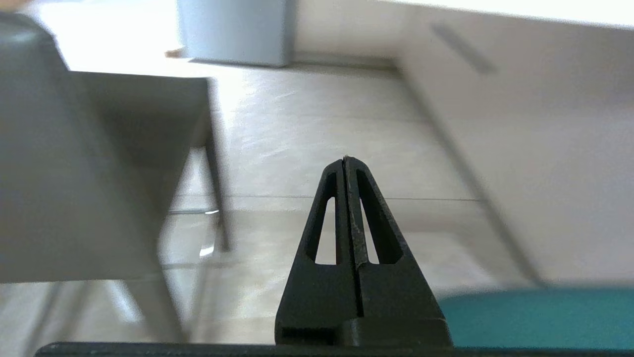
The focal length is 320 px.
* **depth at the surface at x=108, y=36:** 211cm
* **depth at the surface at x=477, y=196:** 137cm
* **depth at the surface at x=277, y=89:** 188cm
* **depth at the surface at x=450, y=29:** 149cm
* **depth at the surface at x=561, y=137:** 91cm
